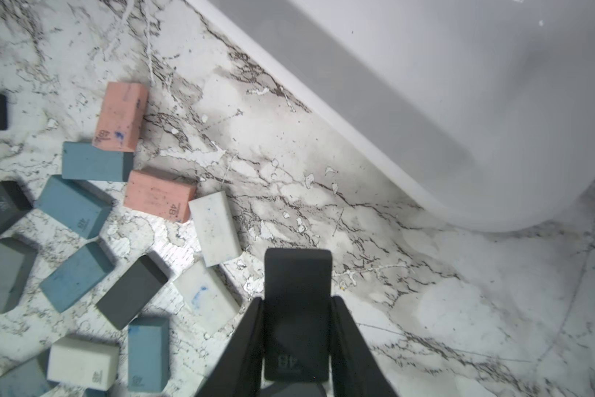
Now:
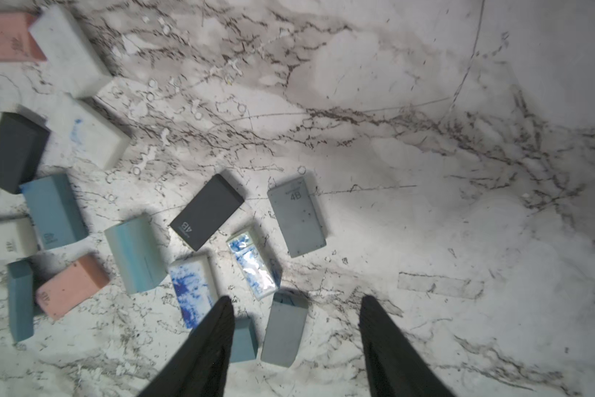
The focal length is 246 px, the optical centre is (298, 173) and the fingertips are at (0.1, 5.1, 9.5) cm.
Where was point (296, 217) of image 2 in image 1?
out of view
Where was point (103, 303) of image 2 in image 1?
out of view
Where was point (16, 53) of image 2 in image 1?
[170, 217]
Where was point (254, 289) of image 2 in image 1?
out of view
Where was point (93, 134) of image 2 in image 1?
[213, 304]
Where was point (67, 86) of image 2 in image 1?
[203, 254]
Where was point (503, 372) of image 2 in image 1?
out of view
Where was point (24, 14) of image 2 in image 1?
[189, 189]
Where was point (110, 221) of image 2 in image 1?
[194, 374]
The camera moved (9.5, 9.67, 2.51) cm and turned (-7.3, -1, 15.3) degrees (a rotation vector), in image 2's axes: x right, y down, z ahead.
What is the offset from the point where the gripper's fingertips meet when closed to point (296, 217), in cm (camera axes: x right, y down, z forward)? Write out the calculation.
Same point in image 1: out of view, so can't triangulate
Estimated depth ≈ 15.7 cm
Right of the camera ≈ -0.1 cm
Down from the camera ≈ 2.6 cm
From the fingertips = (right, down, depth) - fingertips = (-0.1, 2.6, 15.7) - (0.1, 5.1, 9.5) = (-0.2, -2.5, 6.2) cm
Would closing now pinch that exact spot? no
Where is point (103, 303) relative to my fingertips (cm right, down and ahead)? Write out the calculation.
Same point in image 1: out of view, so can't triangulate
Estimated depth ≈ 18.1 cm
Right of the camera ≈ -14.4 cm
Down from the camera ≈ 9.0 cm
From the fingertips = (right, down, depth) - fingertips = (-14.4, 9.0, 18.1) - (0.1, 5.1, 9.5) = (-14.5, 3.9, 8.6) cm
Would closing now pinch that exact spot? no
